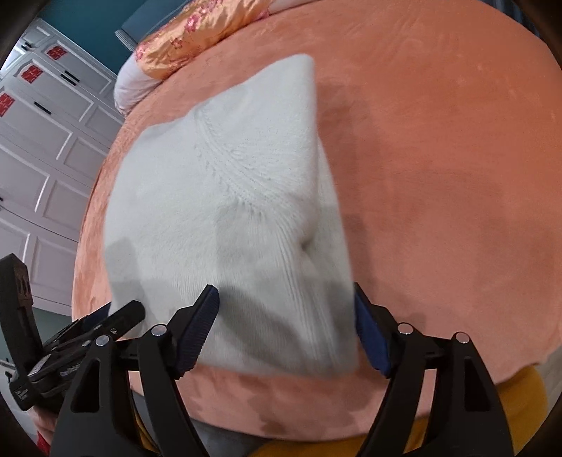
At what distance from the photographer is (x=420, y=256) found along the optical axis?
106 mm

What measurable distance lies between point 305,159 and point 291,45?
13.20 inches

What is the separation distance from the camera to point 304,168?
0.11m

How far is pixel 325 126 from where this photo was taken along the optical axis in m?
0.17

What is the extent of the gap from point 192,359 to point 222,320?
0.04 m

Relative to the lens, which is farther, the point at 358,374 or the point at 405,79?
the point at 405,79

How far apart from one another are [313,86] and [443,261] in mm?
142

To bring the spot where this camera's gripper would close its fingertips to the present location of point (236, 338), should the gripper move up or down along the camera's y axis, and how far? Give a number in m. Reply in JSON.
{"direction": "down", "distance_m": 0.023}

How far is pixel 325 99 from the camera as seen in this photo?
186mm

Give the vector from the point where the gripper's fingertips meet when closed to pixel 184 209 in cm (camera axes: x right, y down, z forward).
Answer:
(-6.4, -4.9, 0.3)

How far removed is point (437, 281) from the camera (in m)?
0.10

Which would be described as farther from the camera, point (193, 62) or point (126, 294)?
point (193, 62)

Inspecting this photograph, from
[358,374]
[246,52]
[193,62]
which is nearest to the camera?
[358,374]

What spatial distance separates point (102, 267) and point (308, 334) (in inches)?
17.24

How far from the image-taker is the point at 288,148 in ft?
0.37

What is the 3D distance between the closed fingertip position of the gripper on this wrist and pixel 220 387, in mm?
102

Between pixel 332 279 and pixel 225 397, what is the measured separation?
0.429 feet

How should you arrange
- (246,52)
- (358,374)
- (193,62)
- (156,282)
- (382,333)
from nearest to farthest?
(382,333), (358,374), (156,282), (246,52), (193,62)

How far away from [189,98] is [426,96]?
17.96 inches

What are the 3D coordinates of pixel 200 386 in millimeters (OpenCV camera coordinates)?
(-69, 137, 141)

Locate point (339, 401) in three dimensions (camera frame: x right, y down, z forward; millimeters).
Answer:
(35, 103, 96)

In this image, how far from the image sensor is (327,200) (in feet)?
0.37

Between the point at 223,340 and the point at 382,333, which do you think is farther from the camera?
the point at 223,340

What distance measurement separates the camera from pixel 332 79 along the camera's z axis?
7.65 inches

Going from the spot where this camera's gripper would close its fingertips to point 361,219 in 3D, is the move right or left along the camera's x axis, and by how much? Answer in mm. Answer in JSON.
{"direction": "right", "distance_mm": 51}

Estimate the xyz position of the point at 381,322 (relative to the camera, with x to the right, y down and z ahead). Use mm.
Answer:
(41, 38, 75)

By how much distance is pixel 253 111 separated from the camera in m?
0.14
